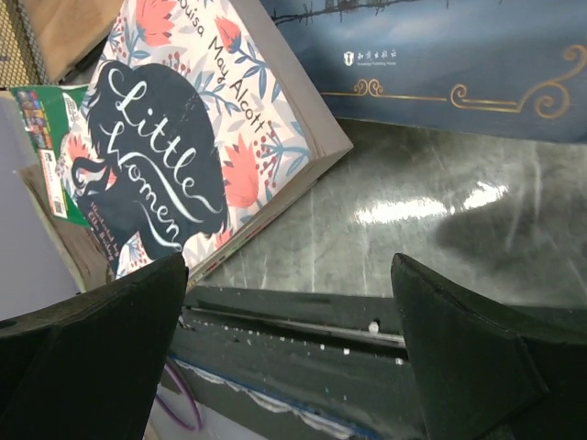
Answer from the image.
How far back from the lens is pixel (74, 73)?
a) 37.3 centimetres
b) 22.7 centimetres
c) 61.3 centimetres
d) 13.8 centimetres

a)

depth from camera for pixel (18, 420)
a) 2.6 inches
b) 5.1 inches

a)

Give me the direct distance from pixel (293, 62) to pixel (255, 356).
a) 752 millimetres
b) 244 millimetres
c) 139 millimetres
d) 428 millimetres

b)

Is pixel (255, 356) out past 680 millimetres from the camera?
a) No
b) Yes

a)

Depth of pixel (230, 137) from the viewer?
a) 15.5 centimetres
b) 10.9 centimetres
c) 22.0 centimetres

a)

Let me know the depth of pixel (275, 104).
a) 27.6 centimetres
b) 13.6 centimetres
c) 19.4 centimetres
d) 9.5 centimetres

b)

